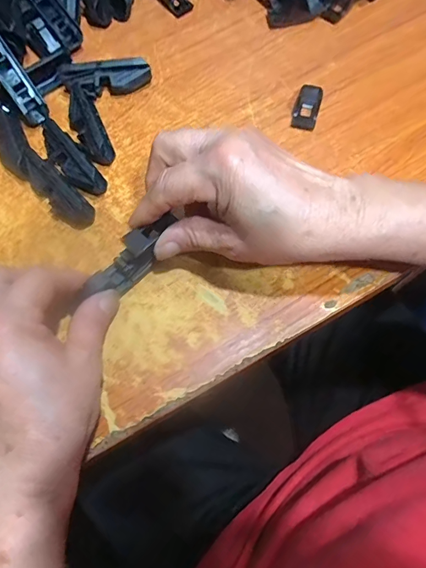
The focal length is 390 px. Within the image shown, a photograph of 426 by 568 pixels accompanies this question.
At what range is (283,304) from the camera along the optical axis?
27.5cm

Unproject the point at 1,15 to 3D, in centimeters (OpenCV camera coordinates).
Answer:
(-17.5, -21.9, 33.9)

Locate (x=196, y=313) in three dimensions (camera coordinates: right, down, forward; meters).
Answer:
(-0.011, 0.021, 0.272)

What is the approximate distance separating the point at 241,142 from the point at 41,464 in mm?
196

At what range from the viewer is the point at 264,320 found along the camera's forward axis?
27.0 centimetres

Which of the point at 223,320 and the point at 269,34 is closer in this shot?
the point at 223,320

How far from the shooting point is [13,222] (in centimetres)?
30.1

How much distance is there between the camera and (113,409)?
0.245 m

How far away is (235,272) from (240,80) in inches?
7.07

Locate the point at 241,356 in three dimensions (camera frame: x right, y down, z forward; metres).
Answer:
(0.019, 0.049, 0.260)

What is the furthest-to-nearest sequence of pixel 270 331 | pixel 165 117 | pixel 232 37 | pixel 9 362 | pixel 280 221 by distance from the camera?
pixel 232 37
pixel 165 117
pixel 270 331
pixel 280 221
pixel 9 362

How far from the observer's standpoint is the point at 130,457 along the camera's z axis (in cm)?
34.7

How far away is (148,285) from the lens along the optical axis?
27.9 centimetres

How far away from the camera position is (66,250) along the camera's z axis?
29.2 centimetres

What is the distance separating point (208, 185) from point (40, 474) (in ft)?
0.571

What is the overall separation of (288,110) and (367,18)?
0.418 feet

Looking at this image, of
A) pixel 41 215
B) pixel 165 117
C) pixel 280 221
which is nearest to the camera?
pixel 280 221

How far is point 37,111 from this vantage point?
0.331m

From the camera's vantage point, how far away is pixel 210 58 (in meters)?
0.364

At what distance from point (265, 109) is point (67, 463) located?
30.3cm

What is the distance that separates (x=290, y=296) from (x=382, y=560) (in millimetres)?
162

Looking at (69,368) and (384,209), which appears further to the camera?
(384,209)

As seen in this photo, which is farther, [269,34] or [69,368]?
[269,34]
